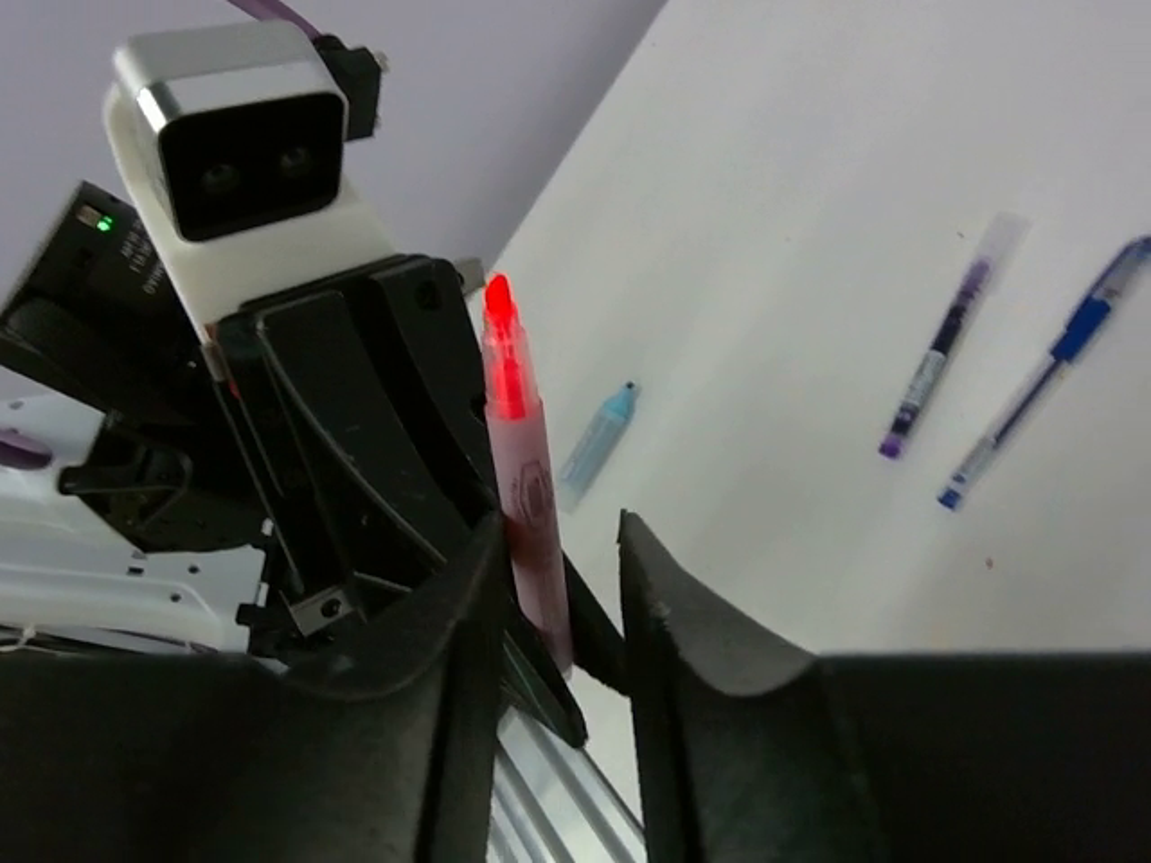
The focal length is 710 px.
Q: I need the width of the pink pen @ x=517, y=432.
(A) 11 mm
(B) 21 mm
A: (A) 11 mm
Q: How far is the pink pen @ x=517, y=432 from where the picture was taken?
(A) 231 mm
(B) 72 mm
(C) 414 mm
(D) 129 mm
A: (D) 129 mm
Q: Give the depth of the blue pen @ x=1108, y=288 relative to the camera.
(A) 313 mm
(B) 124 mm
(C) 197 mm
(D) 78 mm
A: (A) 313 mm
